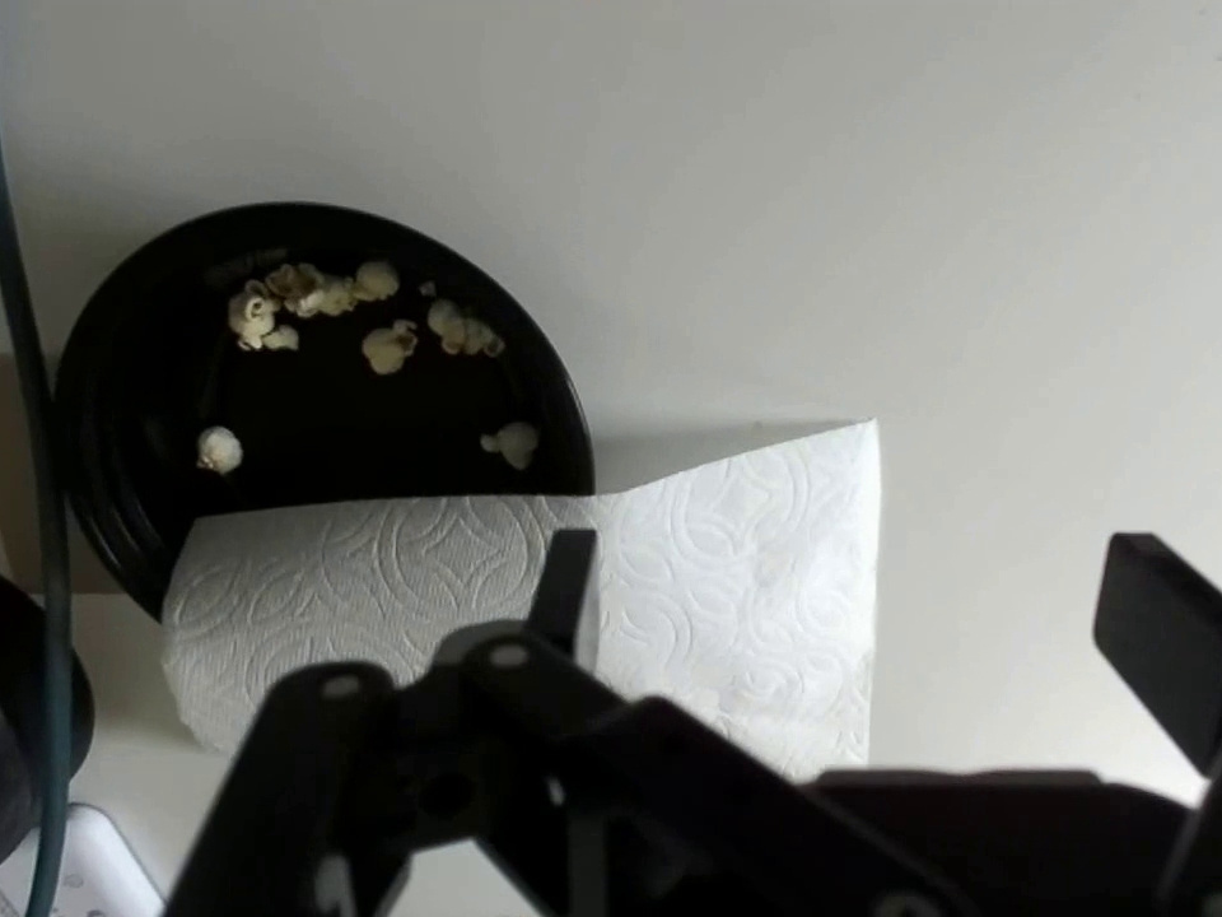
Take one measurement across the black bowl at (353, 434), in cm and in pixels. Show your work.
Real size ≈ 16.5 cm
Opposite edges: (66, 448), (528, 317)
Size in the image = √((528 − 66)² + (448 − 317)²) = 480 px
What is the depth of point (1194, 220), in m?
0.33
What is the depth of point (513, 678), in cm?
10.8
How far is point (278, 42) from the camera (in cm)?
30.8
